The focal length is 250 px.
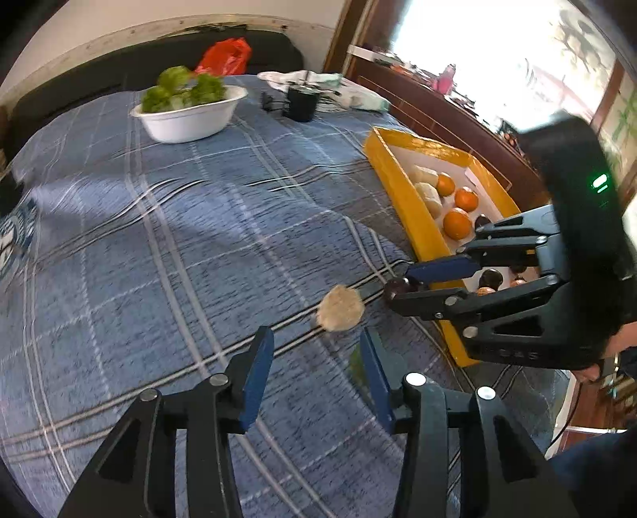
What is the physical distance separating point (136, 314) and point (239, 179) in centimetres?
16.2

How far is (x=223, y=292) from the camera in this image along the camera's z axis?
162 millimetres

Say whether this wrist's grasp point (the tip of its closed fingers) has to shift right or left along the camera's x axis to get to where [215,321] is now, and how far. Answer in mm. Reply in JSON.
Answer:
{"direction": "left", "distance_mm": 67}

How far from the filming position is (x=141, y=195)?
0.550 feet

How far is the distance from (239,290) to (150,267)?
74 mm

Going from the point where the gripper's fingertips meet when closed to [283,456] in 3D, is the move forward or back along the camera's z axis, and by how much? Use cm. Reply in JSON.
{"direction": "back", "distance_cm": 1.9}

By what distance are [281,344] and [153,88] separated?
0.31 meters

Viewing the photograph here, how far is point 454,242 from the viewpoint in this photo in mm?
251

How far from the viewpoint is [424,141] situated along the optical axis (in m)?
0.33

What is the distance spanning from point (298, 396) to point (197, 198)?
6.54 inches

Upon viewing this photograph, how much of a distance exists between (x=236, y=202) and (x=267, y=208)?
26 millimetres

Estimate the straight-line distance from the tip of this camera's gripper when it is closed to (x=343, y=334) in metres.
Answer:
0.04

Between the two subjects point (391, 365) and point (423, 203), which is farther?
point (423, 203)

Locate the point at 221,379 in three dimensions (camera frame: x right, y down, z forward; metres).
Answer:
(-0.035, 0.041, 0.078)

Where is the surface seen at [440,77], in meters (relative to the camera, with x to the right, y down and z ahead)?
(0.534, -0.831, 0.724)

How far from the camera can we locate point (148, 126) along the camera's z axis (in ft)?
0.67

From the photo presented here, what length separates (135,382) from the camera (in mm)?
109

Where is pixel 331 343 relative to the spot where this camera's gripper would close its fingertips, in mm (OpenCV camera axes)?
(10, 17, 31)

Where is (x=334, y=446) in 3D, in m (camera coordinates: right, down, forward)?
(0.010, 0.109, 0.121)

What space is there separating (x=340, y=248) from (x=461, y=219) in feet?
0.49

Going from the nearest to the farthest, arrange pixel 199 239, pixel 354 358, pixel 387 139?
1. pixel 354 358
2. pixel 199 239
3. pixel 387 139

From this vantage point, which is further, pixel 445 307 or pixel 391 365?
pixel 445 307

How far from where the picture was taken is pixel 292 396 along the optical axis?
0.443 ft

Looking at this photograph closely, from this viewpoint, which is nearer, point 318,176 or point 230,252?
point 230,252

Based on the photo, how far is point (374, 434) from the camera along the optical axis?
129 millimetres

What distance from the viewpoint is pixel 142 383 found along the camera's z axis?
111 millimetres

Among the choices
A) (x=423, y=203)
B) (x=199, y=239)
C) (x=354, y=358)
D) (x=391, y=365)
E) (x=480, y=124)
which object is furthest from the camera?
(x=480, y=124)
